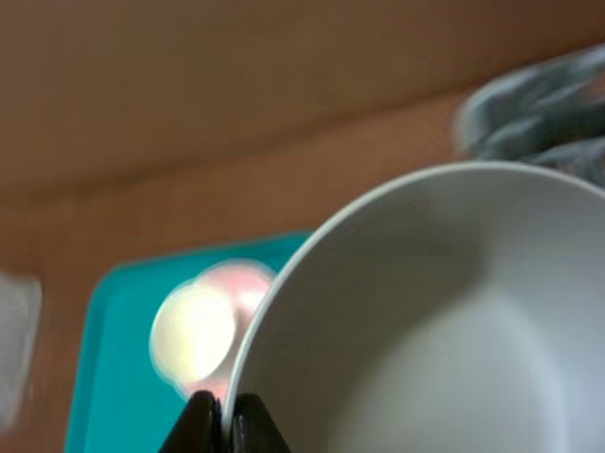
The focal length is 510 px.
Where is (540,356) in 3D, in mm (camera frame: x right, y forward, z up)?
(61, 141, -34)

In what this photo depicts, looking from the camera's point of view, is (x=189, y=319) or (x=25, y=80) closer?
(x=189, y=319)

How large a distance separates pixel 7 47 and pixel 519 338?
44.1 cm

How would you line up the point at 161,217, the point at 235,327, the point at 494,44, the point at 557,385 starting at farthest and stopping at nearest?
the point at 161,217 → the point at 494,44 → the point at 235,327 → the point at 557,385

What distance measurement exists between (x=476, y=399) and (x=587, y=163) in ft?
0.95

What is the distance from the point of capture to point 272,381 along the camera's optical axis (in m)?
0.12

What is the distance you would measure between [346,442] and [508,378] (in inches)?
1.81

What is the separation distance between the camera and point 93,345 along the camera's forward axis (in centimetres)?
52.3

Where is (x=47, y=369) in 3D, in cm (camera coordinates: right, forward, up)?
(-29.8, 55.3, -16.8)

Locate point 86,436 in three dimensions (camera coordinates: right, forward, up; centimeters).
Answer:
(-22.1, 48.8, -21.6)

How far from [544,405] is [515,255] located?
41 mm

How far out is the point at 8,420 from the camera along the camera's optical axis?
0.55 m

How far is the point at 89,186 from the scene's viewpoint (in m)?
0.65

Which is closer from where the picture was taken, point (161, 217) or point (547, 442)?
point (547, 442)

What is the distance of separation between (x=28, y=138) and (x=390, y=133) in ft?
1.28

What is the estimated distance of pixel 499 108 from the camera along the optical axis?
13.50 inches

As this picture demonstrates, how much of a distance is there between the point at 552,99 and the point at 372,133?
0.17 m

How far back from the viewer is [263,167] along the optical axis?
20.89 inches

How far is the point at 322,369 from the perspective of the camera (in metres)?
0.13

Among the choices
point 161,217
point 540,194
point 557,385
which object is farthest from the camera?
point 161,217

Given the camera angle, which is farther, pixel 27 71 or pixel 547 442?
pixel 27 71

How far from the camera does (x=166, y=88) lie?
1.501 feet

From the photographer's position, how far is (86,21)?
0.38 m
